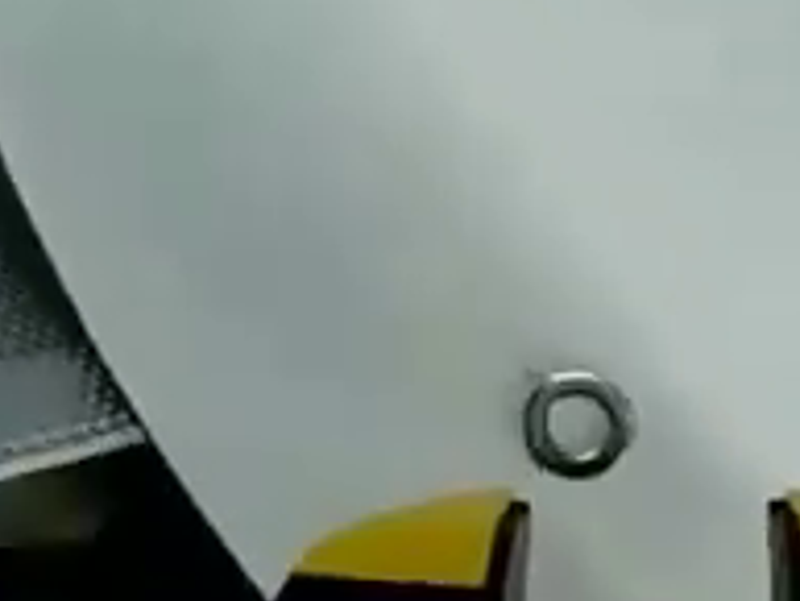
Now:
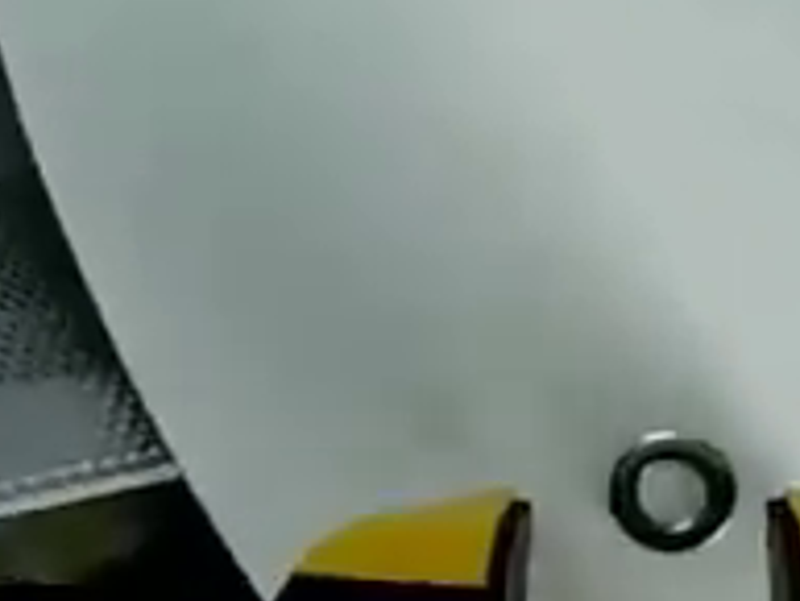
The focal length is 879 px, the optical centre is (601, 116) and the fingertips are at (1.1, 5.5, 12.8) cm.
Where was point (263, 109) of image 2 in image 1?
[203, 102]
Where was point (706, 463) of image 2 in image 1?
[611, 403]
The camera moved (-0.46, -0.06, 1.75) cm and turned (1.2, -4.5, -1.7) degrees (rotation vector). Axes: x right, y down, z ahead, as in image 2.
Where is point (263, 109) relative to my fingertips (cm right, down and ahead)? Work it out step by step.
In image 1: (203, 102)
Lens distortion: too large to triangulate
Depth ≈ 15.3 cm
Right of the camera ≈ -6.2 cm
Down from the camera ≈ -0.1 cm
Offset = (right, down, depth) − fingertips = (-6.2, -0.1, 15.3) − (1.1, 5.5, 12.8) = (-7.3, -5.6, 2.5) cm
Would the fingertips close on that exact spot? no
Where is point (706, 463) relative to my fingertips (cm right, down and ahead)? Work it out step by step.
In image 1: (611, 403)
Lens distortion: too large to triangulate
Depth ≈ 13.1 cm
Right of the camera ≈ 1.7 cm
Down from the camera ≈ 5.5 cm
Offset = (right, down, depth) − fingertips = (1.7, 5.5, 13.1) − (1.1, 5.5, 12.8) = (0.6, 0.0, 0.3) cm
Would the fingertips close on that exact spot? yes
